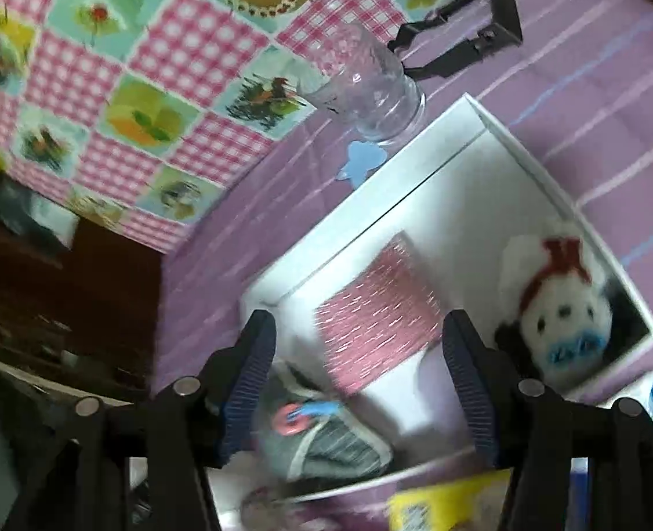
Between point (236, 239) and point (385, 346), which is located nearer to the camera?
point (385, 346)

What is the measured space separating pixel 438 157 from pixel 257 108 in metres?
0.275

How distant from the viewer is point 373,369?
0.771 feet

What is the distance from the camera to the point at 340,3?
0.988 feet

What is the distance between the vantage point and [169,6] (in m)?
0.257

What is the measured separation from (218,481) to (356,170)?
0.322 metres

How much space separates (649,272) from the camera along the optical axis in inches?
5.03

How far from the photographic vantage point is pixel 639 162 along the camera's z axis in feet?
0.458

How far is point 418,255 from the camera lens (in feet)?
0.818

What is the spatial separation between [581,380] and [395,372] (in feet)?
0.422

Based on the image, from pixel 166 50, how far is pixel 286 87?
160 millimetres

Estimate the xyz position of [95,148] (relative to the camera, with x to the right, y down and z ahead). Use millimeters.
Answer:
(-336, -155, 412)

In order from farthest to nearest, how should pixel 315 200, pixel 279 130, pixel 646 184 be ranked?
pixel 279 130 > pixel 315 200 > pixel 646 184

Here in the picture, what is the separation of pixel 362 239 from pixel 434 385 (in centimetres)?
14.3

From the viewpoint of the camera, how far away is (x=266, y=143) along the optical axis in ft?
1.581

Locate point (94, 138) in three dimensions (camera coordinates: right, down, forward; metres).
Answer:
(-0.328, -0.163, 0.396)

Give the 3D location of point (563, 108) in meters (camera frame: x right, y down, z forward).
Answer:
(0.161, -0.104, 0.185)

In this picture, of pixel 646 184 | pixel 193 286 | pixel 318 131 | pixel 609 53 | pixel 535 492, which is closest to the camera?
pixel 535 492

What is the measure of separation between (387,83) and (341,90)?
0.130 ft

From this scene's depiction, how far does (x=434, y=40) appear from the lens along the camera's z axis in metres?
0.303

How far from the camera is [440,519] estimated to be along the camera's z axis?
15.5cm

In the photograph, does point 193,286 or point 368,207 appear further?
point 193,286

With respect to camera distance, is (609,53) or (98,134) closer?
(609,53)
